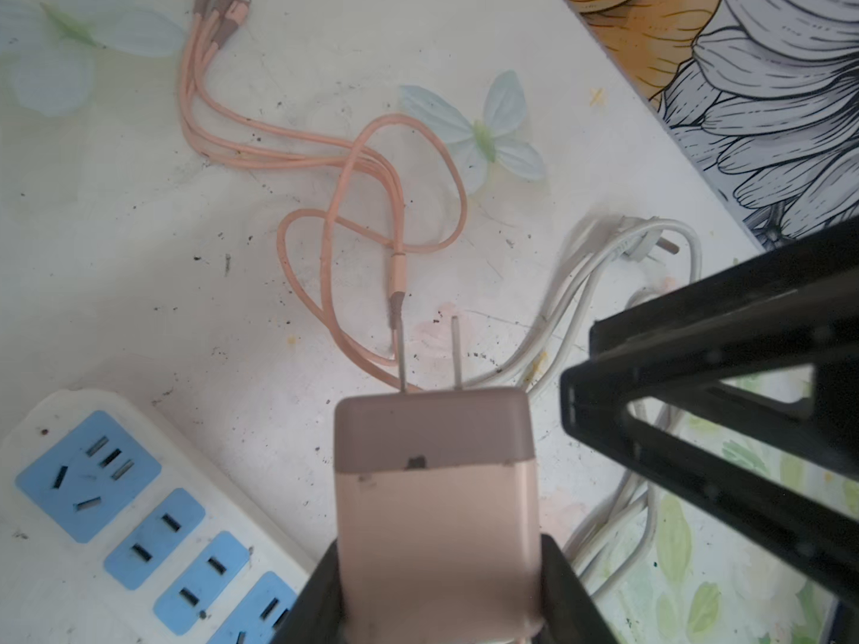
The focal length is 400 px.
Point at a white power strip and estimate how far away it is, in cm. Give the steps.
Location: (63, 411)
Opposite edges: (27, 415), (233, 608)
Size in the image = sqrt((233 - 27)^2 + (608 - 415)^2) = 282 px
Physical size ≈ 10.4 cm
Depth = focal length * physical size / size in the image = 400 * 10.4 / 282 = 14.8 cm
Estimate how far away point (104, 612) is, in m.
0.167
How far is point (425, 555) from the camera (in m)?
0.077
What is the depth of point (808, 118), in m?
0.351
